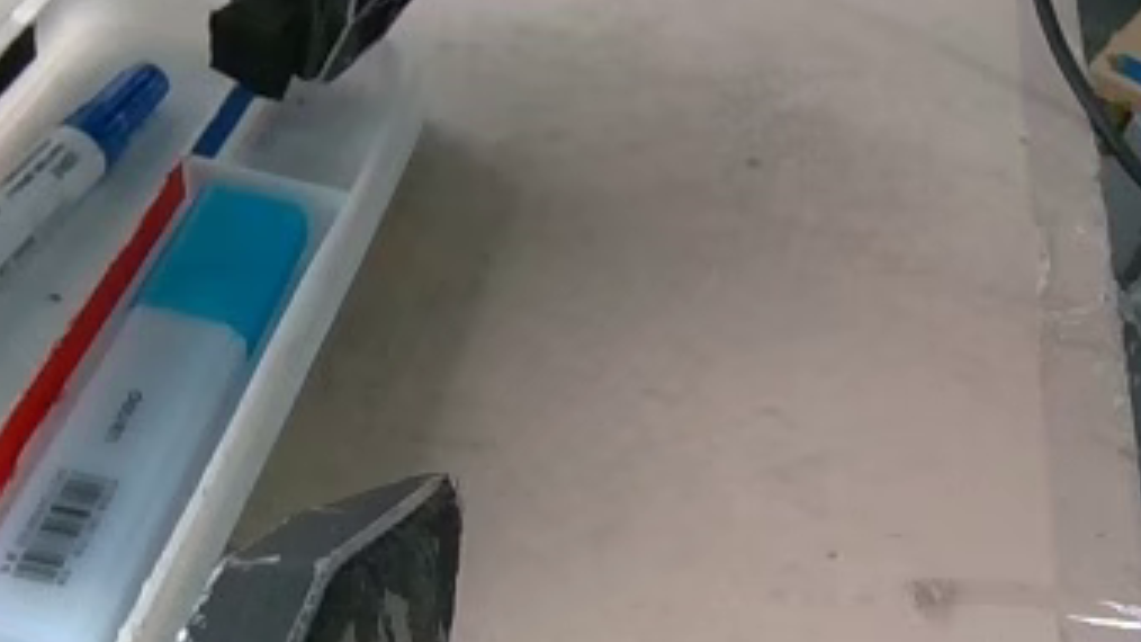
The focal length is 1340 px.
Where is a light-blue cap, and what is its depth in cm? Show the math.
Location: (227, 265)
Edge pixels: (173, 236), (289, 283)
Span in the image = √((289 − 173)² + (283 − 236)²) = 125 px
Real span ≈ 2.6 cm
Distance = focal length × real span ÷ span in the image = 1340 × 2.6 ÷ 125 = 27.9 cm
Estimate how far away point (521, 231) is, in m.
0.302
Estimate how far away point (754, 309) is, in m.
0.299
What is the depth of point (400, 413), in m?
0.259
